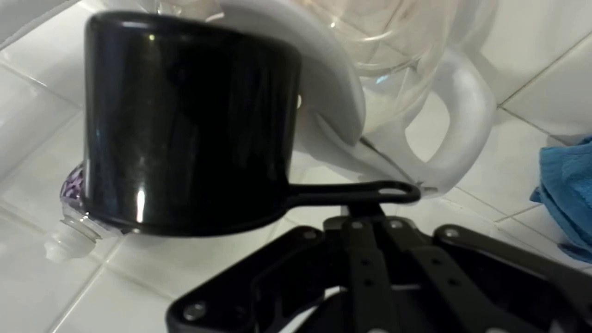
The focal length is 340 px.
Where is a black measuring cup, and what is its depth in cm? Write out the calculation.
Position in the image: (185, 129)
Opposite edges: (247, 230), (256, 36)
Apparent span = √((256 − 247)² + (230 − 36)²) = 194 px
Real span ≈ 6.2 cm
Depth = focal length × real span / apparent span = 340 × 6.2 / 194 = 10.9 cm
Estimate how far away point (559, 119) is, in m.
0.26
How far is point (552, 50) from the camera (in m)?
0.22
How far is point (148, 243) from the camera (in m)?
0.29
